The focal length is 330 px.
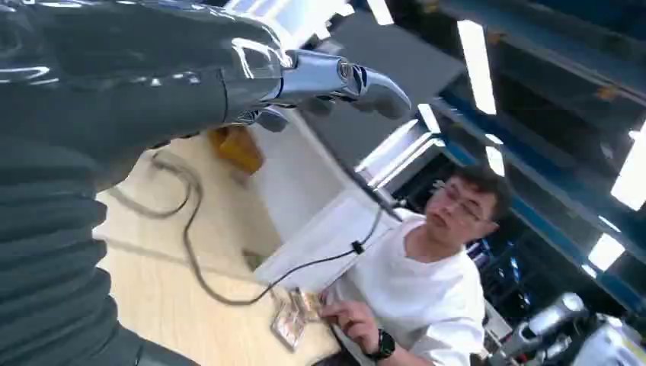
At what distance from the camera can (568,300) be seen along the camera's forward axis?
5.830 ft

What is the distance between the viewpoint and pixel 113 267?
0.366 metres

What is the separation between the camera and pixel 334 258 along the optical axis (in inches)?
25.05
